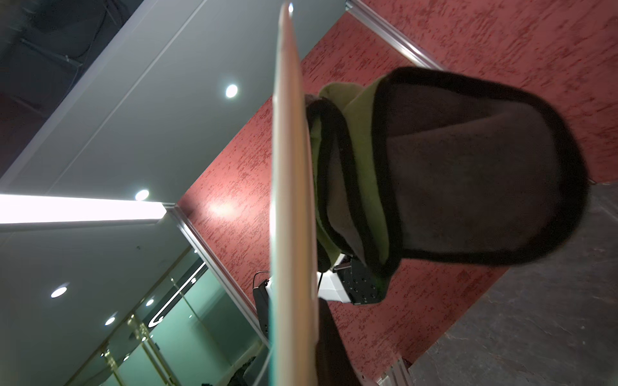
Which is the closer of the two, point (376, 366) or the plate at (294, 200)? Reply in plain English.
the plate at (294, 200)
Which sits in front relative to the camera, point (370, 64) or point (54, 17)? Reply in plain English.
Pretty sure it's point (370, 64).
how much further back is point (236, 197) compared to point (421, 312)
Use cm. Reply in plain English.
Approximately 15.4 cm.
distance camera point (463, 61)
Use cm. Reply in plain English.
65.9 cm.
